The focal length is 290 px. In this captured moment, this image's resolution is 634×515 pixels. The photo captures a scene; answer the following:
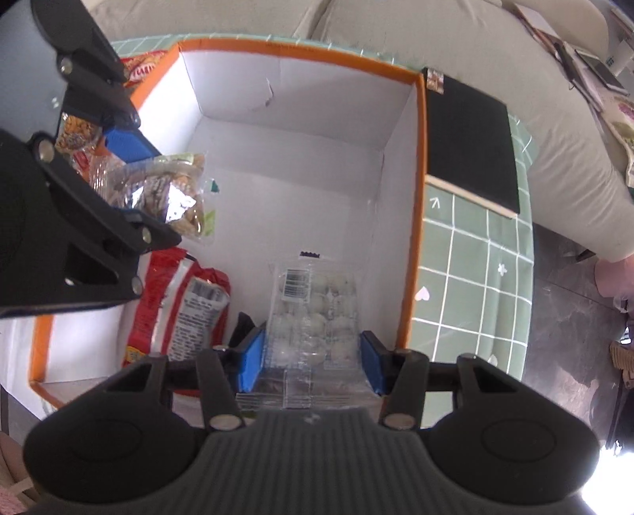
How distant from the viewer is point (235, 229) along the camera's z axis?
0.866ft

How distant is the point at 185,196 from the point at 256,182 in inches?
5.70

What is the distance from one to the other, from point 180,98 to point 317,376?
26.2 cm

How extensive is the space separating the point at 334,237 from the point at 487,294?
0.173 metres

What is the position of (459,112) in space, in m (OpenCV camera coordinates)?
(0.190, -0.202, 0.314)

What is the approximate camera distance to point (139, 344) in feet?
0.691

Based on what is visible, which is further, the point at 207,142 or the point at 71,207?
the point at 207,142

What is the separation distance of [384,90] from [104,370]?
13.22 inches

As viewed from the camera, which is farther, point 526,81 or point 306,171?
point 526,81

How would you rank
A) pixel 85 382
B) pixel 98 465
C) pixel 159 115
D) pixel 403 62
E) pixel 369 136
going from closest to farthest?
pixel 98 465
pixel 85 382
pixel 159 115
pixel 369 136
pixel 403 62

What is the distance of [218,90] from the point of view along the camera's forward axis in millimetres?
240

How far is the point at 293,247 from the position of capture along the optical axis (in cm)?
26.4

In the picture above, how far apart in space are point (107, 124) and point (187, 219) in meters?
0.066

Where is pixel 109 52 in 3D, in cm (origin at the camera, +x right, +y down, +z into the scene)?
(-9.6, -10.2, 8.6)

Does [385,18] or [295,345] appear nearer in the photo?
[295,345]

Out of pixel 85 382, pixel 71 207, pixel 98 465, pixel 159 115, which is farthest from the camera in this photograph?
pixel 159 115

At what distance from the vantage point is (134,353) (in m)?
0.209

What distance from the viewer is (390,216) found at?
0.739 feet

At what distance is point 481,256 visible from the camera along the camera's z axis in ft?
0.920

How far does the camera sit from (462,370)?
78 millimetres

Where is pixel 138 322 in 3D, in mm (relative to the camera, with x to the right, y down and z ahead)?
(-147, 46, 216)

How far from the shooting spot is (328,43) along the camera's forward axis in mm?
347

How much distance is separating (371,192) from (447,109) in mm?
176
